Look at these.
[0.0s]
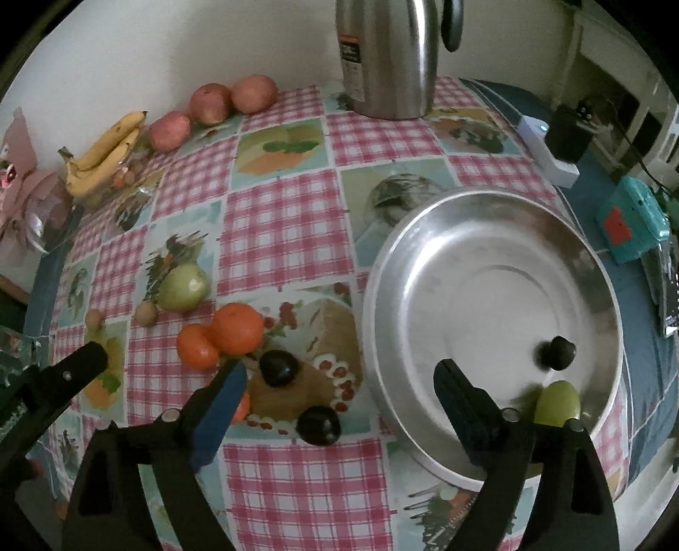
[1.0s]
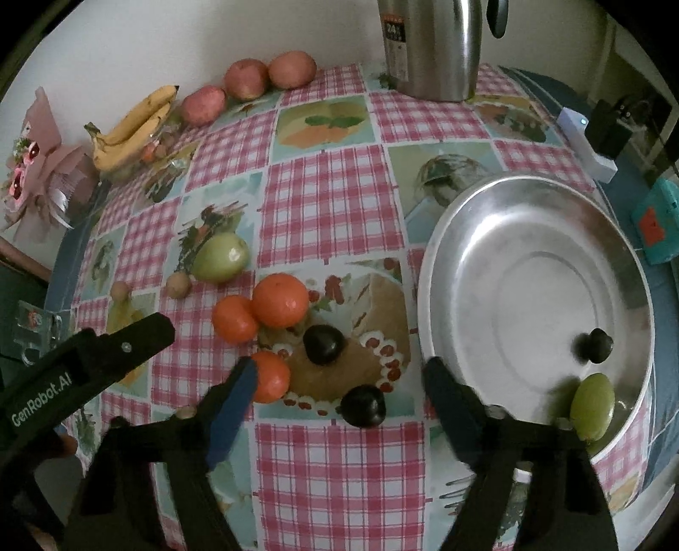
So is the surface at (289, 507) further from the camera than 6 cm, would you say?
Yes.
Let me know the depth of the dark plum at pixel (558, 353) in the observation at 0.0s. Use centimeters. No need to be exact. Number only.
14
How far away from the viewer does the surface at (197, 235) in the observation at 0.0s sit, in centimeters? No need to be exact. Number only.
24
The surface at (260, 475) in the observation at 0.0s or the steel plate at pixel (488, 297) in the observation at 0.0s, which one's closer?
surface at (260, 475) in the observation at 0.0s
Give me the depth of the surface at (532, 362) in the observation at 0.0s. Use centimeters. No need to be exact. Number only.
15
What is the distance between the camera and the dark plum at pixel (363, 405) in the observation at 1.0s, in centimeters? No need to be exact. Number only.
14
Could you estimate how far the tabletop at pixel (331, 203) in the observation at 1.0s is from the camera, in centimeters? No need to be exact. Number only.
21
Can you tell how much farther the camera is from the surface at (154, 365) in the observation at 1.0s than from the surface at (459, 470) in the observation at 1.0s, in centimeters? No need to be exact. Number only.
7
